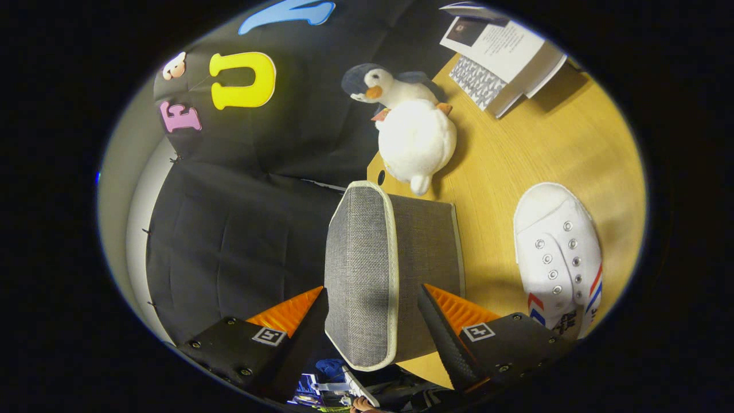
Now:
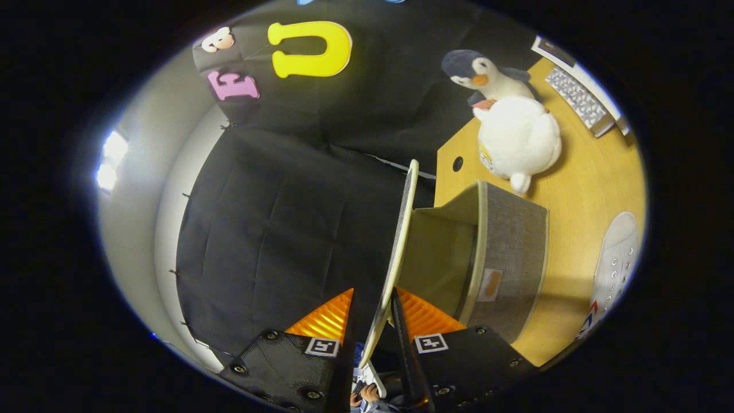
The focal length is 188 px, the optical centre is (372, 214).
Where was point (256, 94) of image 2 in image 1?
[198, 126]
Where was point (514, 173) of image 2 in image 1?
[413, 176]
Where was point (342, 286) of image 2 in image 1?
hidden
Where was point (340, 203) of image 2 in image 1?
[284, 229]
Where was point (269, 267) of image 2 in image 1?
[229, 297]
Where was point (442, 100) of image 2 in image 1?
[361, 118]
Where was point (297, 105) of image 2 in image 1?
[236, 137]
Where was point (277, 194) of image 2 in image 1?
[225, 226]
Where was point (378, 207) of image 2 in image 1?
[320, 229]
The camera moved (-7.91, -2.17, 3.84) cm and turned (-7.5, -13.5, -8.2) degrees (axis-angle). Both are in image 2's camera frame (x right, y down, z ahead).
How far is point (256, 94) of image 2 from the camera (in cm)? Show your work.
In image 1: (198, 126)
Lens distortion: too large to triangulate
Depth ≈ 61.2 cm
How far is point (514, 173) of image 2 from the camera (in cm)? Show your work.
In image 1: (413, 176)
Lens distortion: too large to triangulate
Depth ≈ 23.4 cm
